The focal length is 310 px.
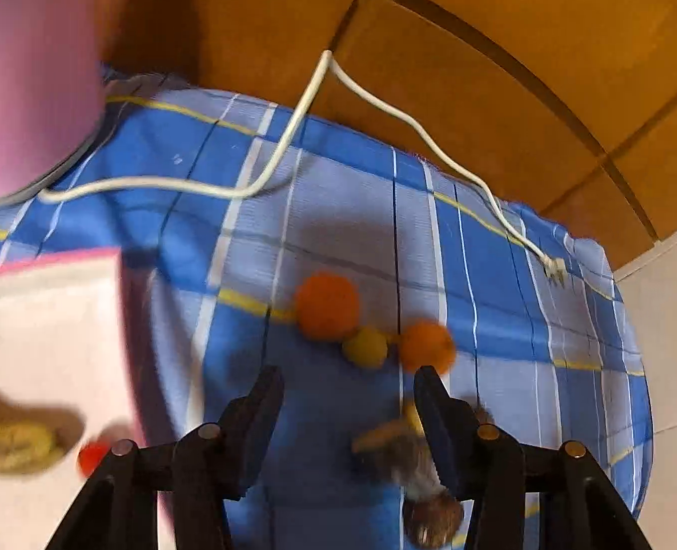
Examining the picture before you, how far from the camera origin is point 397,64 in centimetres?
25.0

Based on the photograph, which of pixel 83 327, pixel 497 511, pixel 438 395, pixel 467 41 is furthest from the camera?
pixel 467 41

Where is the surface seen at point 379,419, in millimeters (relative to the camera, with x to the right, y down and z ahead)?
(25, 90, 176)

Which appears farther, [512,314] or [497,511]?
[512,314]

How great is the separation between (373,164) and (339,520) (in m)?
0.286

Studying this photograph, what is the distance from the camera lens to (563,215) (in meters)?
0.404

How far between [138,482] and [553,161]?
1.585 ft

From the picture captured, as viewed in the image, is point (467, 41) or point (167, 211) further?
point (467, 41)

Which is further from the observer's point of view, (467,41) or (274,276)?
(467,41)

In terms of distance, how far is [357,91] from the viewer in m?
0.215

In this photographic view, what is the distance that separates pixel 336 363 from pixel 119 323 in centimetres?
12.4

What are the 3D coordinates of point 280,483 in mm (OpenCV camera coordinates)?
(-31, 108, 133)

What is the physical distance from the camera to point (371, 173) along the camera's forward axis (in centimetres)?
27.4

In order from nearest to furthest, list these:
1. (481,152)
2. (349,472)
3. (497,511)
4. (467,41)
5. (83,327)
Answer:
(497,511)
(83,327)
(349,472)
(467,41)
(481,152)

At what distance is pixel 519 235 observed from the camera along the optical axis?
0.332 meters

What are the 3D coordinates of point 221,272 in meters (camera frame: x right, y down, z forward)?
(-0.069, -0.002, 0.172)

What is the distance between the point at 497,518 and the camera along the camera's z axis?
0.141 feet

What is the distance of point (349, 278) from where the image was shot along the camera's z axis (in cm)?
21.4

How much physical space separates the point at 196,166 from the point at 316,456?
208 mm

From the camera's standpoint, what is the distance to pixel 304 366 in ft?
0.563

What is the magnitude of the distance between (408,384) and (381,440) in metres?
0.061

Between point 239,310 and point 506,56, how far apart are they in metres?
0.335

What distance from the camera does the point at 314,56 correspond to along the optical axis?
0.245 m
